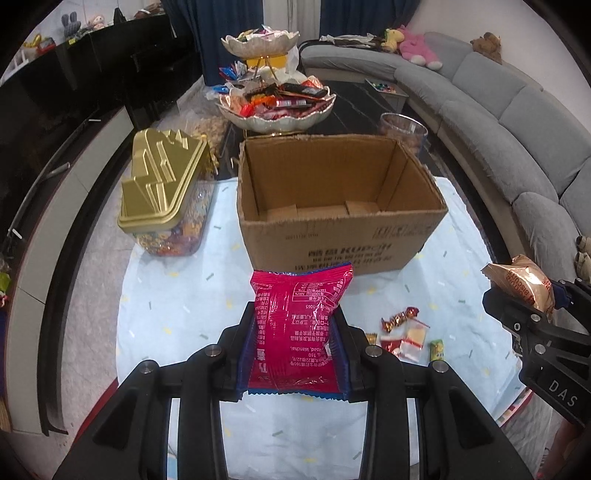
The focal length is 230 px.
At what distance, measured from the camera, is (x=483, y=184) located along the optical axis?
763 millimetres

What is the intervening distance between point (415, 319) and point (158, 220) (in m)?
0.403

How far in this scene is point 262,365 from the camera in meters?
0.095

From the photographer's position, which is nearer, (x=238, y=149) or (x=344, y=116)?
(x=238, y=149)

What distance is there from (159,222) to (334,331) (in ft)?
0.936

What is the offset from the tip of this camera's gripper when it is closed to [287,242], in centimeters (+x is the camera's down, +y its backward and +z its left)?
(-4.3, -9.9, 0.5)

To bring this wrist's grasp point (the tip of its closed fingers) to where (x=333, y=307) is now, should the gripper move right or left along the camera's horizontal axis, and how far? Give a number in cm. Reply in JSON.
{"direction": "right", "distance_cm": 1.9}

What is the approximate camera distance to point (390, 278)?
334mm

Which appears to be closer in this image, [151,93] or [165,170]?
[165,170]

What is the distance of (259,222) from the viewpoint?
0.663 ft

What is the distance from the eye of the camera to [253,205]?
1.079 ft

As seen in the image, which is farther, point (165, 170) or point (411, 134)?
point (411, 134)

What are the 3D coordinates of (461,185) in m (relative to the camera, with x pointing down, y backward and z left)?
(-0.382, -1.024, -0.991)

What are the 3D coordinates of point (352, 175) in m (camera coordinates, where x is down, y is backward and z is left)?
(-0.122, -0.342, -0.096)

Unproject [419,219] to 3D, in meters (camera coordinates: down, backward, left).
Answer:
(-0.034, -0.215, -0.135)

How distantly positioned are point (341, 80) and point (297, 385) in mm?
2008

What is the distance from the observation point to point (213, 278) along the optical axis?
1.115ft

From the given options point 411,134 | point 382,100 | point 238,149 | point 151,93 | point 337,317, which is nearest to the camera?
point 337,317

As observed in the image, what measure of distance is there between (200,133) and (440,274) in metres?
0.654

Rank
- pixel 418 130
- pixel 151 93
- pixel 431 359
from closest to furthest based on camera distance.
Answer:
1. pixel 431 359
2. pixel 418 130
3. pixel 151 93

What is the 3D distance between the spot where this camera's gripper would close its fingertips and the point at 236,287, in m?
0.220

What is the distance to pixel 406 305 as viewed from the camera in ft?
1.021

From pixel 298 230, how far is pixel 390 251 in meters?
0.136

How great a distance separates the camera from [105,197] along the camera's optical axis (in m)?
1.034

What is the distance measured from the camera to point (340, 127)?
22.40 inches

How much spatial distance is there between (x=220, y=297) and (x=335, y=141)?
11.06 inches

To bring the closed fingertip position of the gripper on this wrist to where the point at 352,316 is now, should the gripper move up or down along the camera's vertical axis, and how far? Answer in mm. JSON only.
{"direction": "down", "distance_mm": 58}
